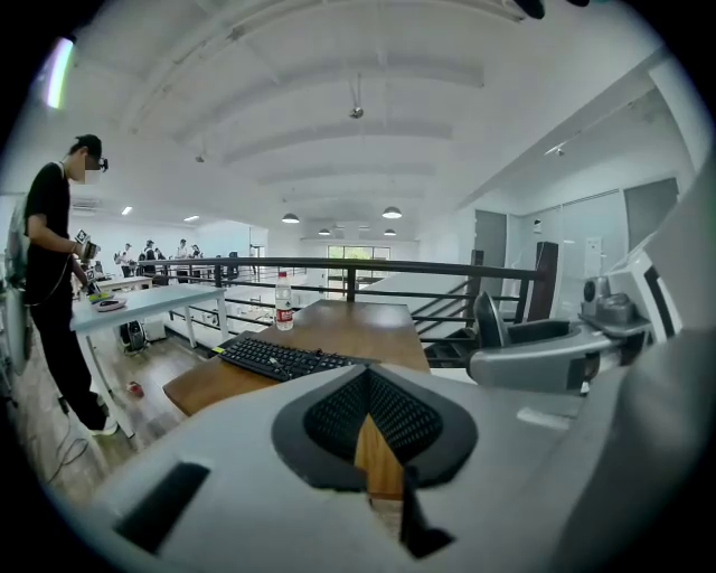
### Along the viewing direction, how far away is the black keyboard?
0.39 meters

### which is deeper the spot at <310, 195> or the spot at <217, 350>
the spot at <310, 195>

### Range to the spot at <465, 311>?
2.48 meters

